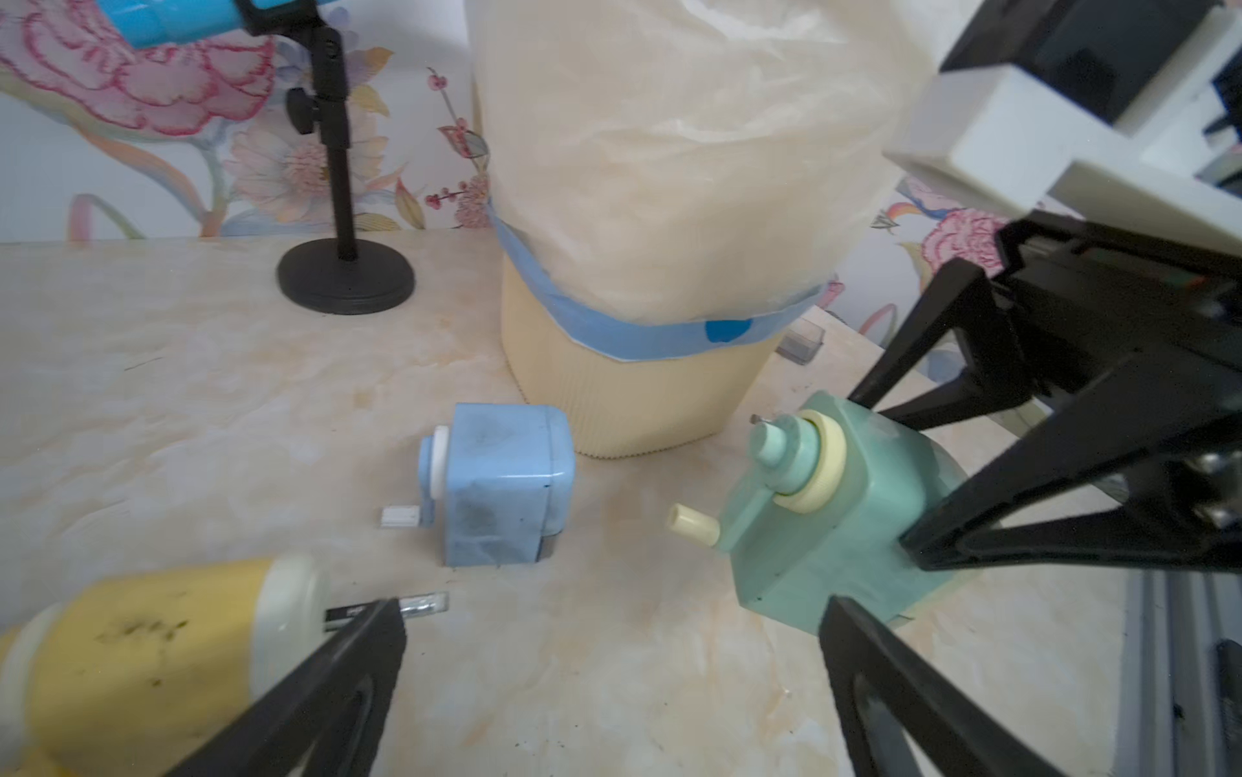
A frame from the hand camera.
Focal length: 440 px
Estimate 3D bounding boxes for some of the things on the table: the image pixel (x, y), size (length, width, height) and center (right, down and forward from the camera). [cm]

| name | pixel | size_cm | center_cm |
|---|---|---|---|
| blue pencil sharpener | [499, 479] | [7.3, 4.5, 8.0] | [-7.1, 5.5, 23.9] |

